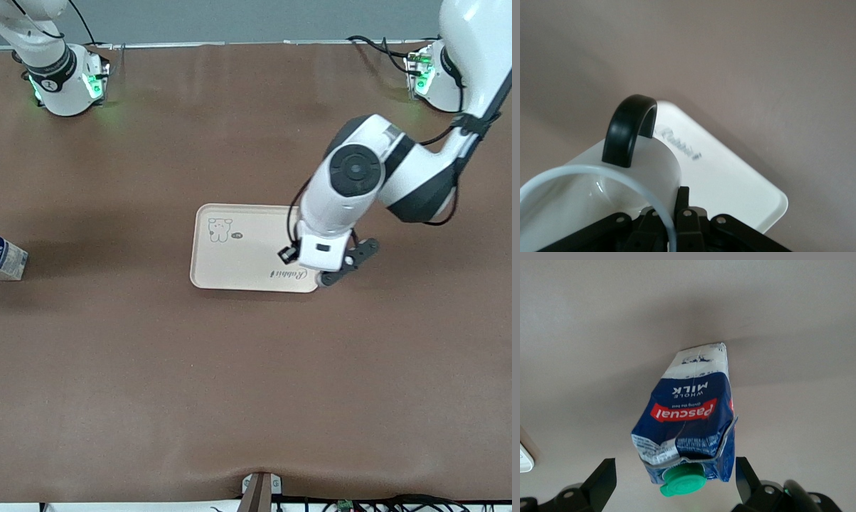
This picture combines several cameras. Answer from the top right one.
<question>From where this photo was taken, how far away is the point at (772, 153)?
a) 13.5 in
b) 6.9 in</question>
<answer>a)</answer>
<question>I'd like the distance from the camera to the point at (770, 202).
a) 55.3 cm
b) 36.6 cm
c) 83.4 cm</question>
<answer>b)</answer>
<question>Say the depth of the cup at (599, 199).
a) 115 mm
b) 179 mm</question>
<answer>b)</answer>
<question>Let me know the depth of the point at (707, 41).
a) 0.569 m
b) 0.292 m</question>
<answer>b)</answer>
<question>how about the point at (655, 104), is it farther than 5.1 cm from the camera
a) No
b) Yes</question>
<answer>b)</answer>
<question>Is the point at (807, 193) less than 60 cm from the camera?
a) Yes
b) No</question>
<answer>a)</answer>
